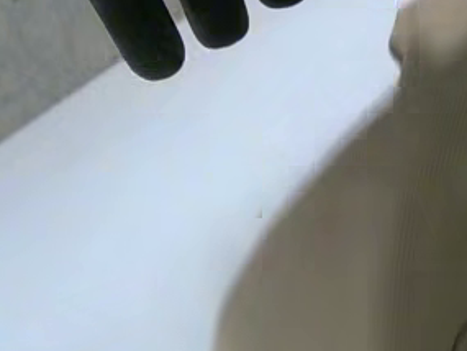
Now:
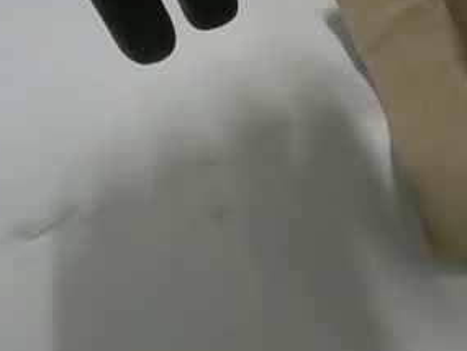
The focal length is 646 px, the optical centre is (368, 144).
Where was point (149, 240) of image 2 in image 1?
out of view
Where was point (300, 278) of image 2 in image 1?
out of view
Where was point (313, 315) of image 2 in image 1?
out of view
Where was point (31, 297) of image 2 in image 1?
out of view
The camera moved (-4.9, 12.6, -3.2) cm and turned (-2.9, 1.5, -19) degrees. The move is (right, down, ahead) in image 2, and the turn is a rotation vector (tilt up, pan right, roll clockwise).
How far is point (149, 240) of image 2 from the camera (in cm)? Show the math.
Match in image 1: out of view, so can't triangulate
Depth by eye: about 17.7 cm
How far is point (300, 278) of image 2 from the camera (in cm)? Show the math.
Match in image 1: out of view, so can't triangulate
Depth by eye: about 16.0 cm
